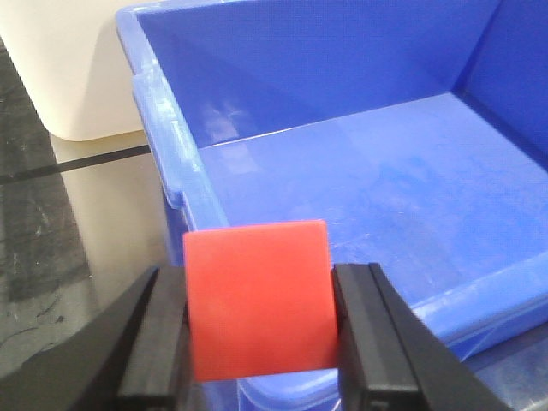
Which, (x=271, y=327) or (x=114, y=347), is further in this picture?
(x=271, y=327)

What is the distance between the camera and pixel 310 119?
1.757 feet

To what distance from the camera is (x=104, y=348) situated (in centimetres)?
7.3

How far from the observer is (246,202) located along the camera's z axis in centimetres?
44.5

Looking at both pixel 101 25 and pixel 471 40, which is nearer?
pixel 101 25

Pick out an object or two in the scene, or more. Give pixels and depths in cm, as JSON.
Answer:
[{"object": "red cube", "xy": [259, 298], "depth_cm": 9.6}]

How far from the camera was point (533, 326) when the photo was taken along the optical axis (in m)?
0.34

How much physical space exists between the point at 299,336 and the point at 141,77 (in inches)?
9.97

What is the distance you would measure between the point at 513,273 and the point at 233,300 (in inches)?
6.35

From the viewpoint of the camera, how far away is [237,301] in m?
0.10

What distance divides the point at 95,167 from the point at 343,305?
445 mm

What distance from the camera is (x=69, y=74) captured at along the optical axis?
0.44m

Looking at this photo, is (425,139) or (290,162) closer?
(290,162)

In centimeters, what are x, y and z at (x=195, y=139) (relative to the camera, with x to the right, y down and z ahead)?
(-7.8, -5.6, 48.9)

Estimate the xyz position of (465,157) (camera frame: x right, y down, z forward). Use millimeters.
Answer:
(242, -35, 507)

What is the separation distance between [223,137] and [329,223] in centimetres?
16.6

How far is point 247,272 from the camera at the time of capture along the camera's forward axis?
96mm

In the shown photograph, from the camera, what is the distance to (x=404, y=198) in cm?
45.8
